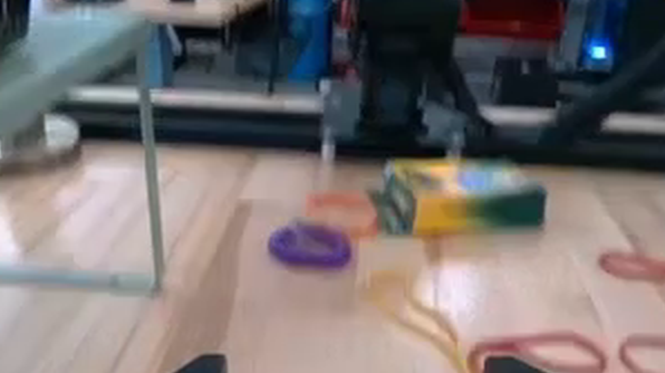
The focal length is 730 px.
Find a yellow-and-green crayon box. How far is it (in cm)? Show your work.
Location: (445, 195)
Edge pixels: (382, 197), (545, 197)
Apparent size = 545 − 382 = 163 px
Actual size ≈ 11.2 cm
Distance from the camera = focal length × actual size ÷ apparent size = 730 × 11.2 ÷ 163 = 50.2 cm
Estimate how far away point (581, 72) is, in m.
3.547
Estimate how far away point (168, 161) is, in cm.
60.9
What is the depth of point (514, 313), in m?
0.404
